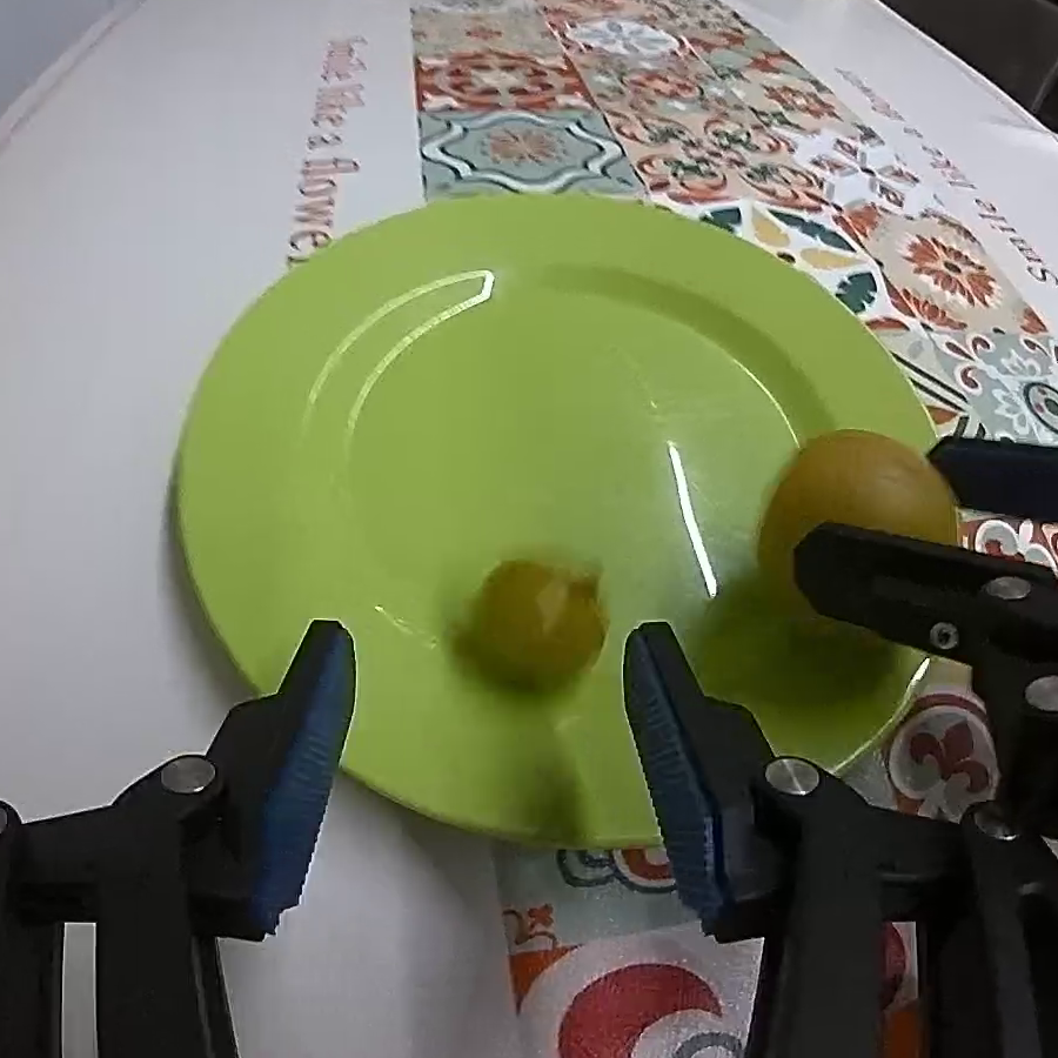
The side of the image the large yellow-green fruit near column 857, row 500 must move toward to reach the small green fruit near column 530, row 625 is the left.
the lime green plate near column 499, row 388 is the destination; in depth from the camera, the large yellow-green fruit near column 857, row 500 goes farther
toward the small green fruit near column 530, row 625, the camera-relative depth direction for the lime green plate near column 499, row 388: closer
To reach the large yellow-green fruit near column 857, row 500, the lime green plate near column 499, row 388 would have to move horizontally in the image, toward the right.
The small green fruit near column 530, row 625 is the target; the vertical direction the lime green plate near column 499, row 388 needs to travel in the image is down.
